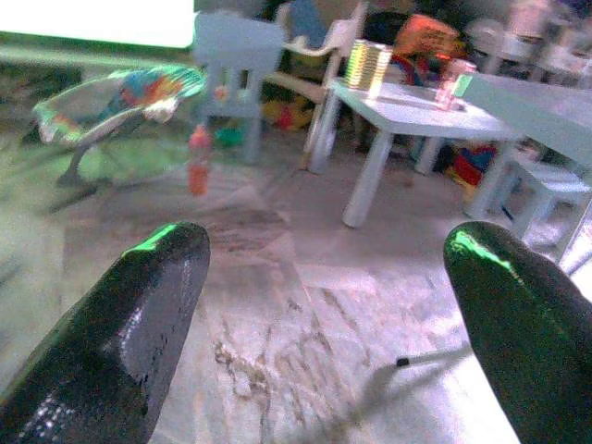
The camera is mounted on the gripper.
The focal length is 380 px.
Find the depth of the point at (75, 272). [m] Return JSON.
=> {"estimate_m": 1.047}
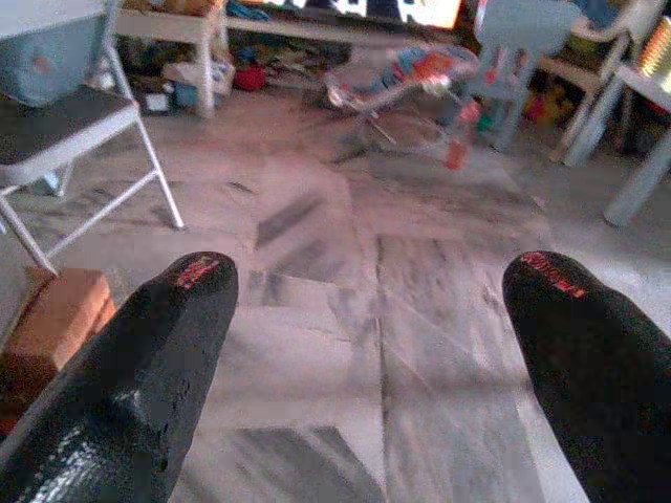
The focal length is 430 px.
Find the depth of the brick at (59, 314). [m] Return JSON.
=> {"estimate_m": 0.754}
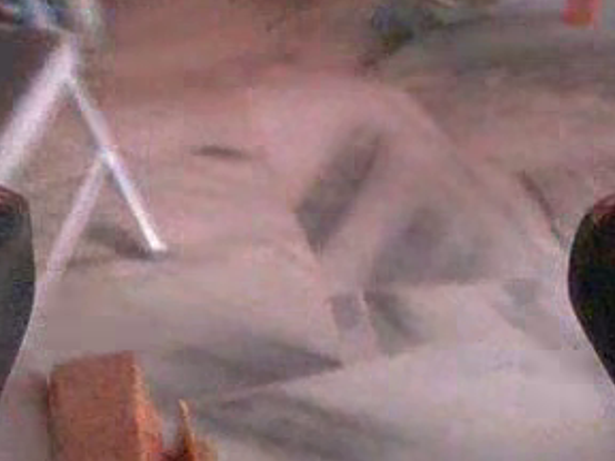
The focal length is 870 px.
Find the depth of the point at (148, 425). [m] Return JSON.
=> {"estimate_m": 0.872}
